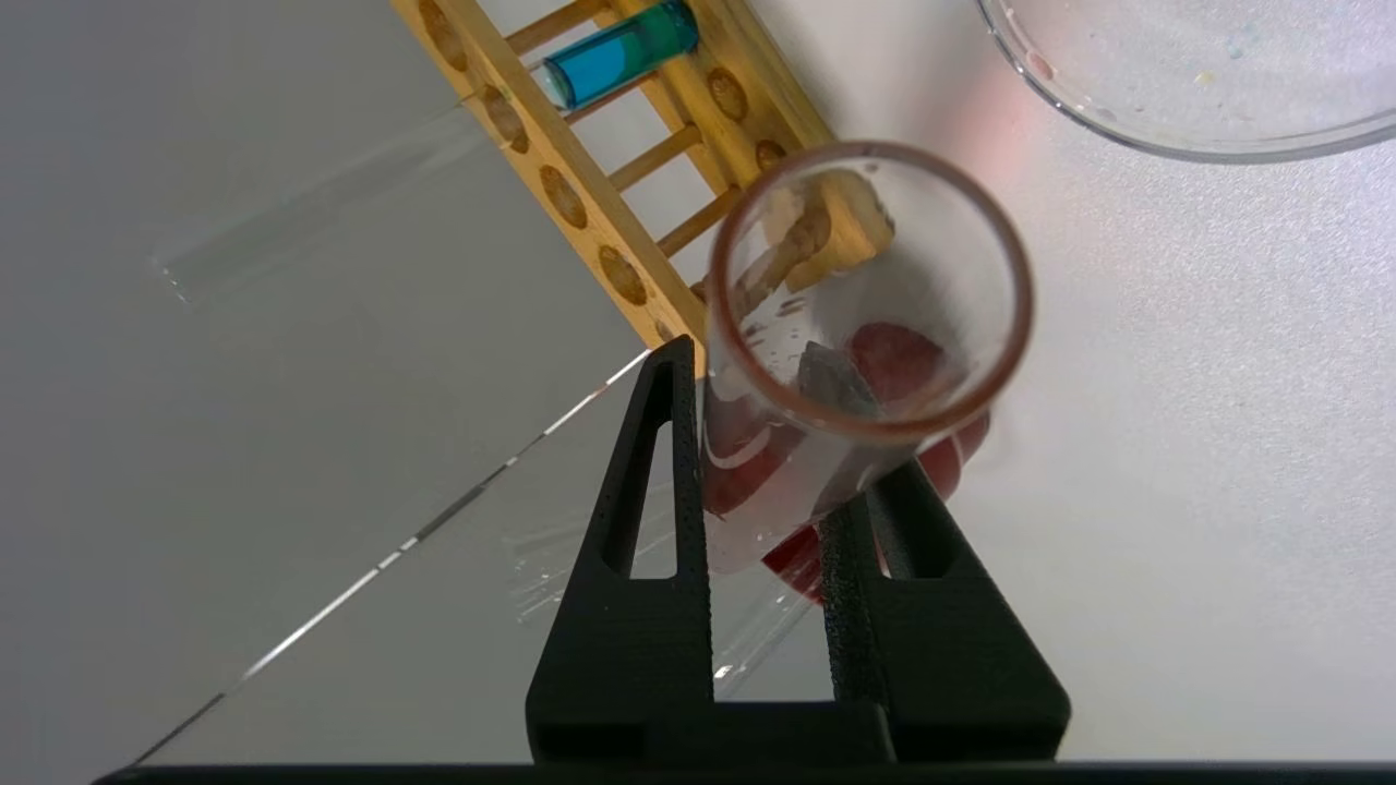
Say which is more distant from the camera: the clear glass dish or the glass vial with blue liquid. the glass vial with blue liquid
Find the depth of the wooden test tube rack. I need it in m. 0.250 meters
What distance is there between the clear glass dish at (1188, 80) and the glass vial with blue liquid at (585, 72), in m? 0.161 meters
